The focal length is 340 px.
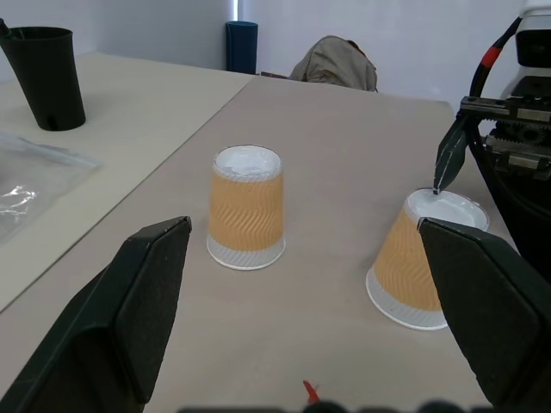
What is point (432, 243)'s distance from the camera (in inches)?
3.72

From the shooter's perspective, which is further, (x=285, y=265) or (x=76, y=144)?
(x=76, y=144)

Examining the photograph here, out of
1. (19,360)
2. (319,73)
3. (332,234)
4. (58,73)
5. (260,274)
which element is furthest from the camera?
(319,73)

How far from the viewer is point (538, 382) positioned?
61mm

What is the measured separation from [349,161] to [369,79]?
89.5cm

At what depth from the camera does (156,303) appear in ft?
0.243

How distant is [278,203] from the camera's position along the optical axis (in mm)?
271

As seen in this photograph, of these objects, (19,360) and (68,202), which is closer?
(19,360)

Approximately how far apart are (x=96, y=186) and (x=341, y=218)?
264mm

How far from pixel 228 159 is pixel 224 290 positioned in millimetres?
102

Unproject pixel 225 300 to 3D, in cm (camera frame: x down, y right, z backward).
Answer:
(7.0, -3.8, -25.6)

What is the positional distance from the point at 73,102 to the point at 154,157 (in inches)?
6.29

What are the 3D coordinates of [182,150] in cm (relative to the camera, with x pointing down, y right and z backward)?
(-7.6, -12.3, -44.8)

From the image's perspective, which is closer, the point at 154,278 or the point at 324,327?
the point at 154,278

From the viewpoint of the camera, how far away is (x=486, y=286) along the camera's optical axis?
0.070 metres

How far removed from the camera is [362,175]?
1.376 ft

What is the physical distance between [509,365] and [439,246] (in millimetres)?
34

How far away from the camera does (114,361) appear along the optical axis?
0.198 ft

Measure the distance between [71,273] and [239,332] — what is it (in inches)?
5.73

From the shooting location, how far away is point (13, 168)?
35.6 centimetres

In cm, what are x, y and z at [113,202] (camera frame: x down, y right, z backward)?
(-0.5, -16.5, -34.5)

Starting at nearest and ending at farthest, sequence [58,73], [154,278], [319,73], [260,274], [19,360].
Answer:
1. [154,278]
2. [19,360]
3. [260,274]
4. [58,73]
5. [319,73]

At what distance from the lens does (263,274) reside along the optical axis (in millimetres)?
279
